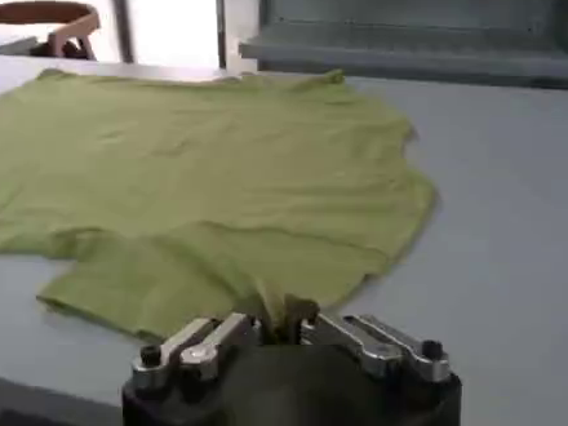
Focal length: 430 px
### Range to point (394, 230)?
30.0 cm

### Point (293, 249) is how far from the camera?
27.9 cm

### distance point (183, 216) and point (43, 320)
11.9 cm

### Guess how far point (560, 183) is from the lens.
37.4 cm

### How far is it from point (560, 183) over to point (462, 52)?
91.6 cm

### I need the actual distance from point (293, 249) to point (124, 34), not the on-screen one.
192.9 cm

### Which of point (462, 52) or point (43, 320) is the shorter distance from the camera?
point (43, 320)

